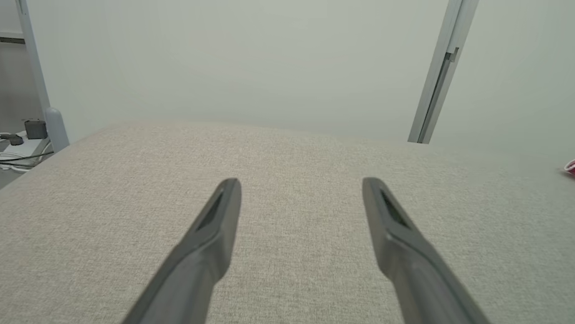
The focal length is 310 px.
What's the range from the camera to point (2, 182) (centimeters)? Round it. 98 centimeters
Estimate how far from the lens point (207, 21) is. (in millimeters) 739 millimeters
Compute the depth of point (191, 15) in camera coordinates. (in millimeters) 735 millimeters
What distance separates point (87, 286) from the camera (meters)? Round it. 0.23 meters
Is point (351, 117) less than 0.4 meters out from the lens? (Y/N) N
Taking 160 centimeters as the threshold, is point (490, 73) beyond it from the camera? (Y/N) N
